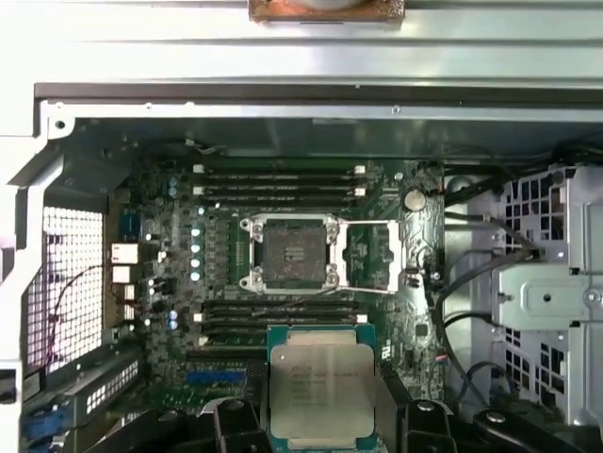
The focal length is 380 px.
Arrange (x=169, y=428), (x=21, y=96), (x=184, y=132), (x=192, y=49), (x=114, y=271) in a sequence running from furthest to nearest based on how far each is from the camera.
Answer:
(x=192, y=49)
(x=114, y=271)
(x=184, y=132)
(x=21, y=96)
(x=169, y=428)

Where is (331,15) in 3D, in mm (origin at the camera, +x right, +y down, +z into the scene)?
(31, -213, 369)

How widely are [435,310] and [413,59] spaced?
25.2 cm

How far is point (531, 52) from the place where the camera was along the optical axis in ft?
1.252

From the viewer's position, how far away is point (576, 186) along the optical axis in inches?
10.93

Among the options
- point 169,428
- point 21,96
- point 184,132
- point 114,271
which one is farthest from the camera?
point 114,271

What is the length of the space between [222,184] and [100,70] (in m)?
0.179

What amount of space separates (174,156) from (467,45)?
0.315 meters

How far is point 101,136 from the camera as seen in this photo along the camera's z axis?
0.794 feet

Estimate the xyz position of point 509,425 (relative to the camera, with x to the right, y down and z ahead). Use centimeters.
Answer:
(5.8, 5.3, 10.2)

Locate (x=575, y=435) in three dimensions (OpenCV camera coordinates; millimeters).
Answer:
(204, 152, 274)

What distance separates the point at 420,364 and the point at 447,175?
18.6cm

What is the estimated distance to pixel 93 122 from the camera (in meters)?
0.215

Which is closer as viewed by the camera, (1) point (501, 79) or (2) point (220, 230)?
(2) point (220, 230)

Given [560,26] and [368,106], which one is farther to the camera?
[560,26]

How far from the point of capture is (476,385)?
14.16 inches

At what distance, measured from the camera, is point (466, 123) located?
0.217 meters

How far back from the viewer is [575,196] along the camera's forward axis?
277 mm

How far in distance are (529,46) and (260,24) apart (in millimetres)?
278

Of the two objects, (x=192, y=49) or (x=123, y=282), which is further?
(x=192, y=49)

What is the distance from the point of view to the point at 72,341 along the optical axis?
0.889 ft

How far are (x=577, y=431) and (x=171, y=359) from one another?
1.102 ft

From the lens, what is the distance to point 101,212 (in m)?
0.313
